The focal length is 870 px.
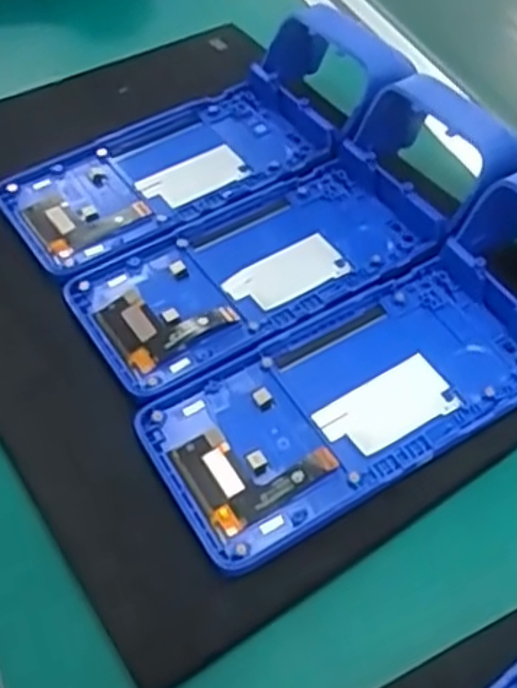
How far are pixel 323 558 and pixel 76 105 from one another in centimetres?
31.9

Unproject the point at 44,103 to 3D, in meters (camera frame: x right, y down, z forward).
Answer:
(-0.128, -0.144, 0.519)

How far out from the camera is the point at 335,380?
0.369 metres

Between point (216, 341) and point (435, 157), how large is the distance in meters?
0.189

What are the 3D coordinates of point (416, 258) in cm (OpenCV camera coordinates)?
(7.5, -4.1, 40.6)

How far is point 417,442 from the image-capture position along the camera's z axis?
13.65 inches

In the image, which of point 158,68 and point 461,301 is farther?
point 158,68

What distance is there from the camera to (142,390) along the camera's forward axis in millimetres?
369

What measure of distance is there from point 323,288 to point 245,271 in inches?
1.56

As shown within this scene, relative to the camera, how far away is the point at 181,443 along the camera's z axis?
1.169ft

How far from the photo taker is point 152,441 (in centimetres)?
35.4

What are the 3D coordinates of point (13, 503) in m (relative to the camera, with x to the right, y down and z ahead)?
(-0.099, 0.064, 0.369)

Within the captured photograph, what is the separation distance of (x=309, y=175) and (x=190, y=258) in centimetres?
8.3

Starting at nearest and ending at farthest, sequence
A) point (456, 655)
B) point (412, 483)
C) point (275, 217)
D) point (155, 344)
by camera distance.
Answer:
point (456, 655)
point (412, 483)
point (155, 344)
point (275, 217)

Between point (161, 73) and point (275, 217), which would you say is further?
point (161, 73)

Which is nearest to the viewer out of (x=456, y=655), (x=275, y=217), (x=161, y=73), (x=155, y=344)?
(x=456, y=655)

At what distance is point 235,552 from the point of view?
322mm

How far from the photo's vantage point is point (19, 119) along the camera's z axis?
1.651 feet

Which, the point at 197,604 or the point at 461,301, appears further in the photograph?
the point at 461,301

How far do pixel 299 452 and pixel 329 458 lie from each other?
0.48 inches

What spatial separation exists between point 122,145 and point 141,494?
21.0cm

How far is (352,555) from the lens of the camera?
33.4 centimetres

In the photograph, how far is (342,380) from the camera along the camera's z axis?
1.210 feet
